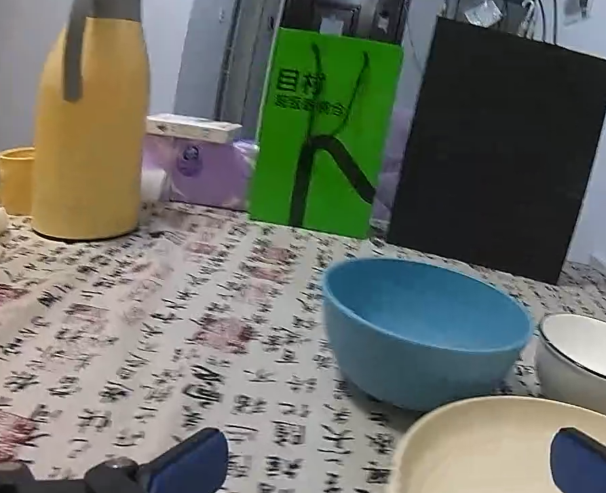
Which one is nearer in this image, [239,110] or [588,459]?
[588,459]

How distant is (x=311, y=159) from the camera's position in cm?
70.4

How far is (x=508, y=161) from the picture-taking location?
643 millimetres

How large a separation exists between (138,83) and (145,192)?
0.629 feet

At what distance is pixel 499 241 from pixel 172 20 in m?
2.675

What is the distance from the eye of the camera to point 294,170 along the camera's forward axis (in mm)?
712

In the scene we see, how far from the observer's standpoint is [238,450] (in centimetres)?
27.6

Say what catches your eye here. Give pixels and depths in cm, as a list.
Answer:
- cream plate [482,467]: 25.3 cm
- bench [74,345]: 35.3 cm

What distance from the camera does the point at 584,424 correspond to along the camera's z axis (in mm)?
272

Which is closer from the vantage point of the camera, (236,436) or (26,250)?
(236,436)

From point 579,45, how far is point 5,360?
2544 mm

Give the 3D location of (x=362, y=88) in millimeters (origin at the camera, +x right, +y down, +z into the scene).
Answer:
(74, -216, 669)

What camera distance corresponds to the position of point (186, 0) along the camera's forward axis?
105.82 inches

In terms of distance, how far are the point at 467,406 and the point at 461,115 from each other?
48.0 centimetres

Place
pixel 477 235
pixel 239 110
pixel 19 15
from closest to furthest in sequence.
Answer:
pixel 477 235 < pixel 19 15 < pixel 239 110

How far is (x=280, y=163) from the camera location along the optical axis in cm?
71.3

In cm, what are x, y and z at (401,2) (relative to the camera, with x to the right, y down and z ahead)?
(86.9, -243.3, 454.6)

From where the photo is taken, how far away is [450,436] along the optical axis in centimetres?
26.1
